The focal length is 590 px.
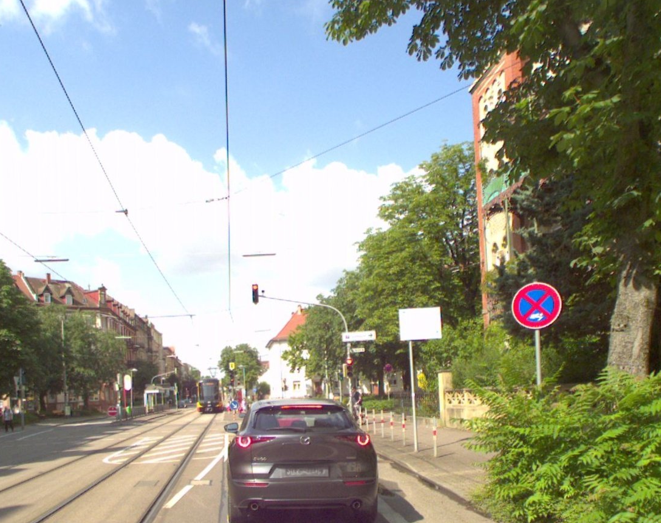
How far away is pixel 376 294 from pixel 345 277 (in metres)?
9.97

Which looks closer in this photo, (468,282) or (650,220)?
(650,220)

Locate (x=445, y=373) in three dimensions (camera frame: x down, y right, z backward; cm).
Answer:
(404, 405, -2157)

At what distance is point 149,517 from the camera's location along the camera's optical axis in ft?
22.2

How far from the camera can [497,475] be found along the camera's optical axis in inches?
262

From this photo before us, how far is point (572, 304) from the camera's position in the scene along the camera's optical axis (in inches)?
517

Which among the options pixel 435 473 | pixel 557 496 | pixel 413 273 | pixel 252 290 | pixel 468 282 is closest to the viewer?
pixel 557 496

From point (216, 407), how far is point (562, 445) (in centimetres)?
5182

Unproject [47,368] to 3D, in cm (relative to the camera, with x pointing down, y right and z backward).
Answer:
(993, -2753, -5363)

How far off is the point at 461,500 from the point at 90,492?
6002 mm

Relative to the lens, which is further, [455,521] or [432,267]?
[432,267]

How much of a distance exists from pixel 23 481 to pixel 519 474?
30.9ft

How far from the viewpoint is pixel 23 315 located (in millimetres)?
45586

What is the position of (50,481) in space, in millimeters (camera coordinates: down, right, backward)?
(4163, -5502, -10416)

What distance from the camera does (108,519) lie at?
679cm

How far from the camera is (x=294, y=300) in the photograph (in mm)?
26760

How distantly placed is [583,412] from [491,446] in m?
1.47

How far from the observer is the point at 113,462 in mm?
13534

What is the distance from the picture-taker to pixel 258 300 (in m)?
26.2

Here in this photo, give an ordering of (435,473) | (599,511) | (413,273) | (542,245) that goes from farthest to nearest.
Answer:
(413,273) > (542,245) > (435,473) > (599,511)

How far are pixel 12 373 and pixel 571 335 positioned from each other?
4648 cm

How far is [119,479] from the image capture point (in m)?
10.5

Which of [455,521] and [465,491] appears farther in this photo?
[465,491]
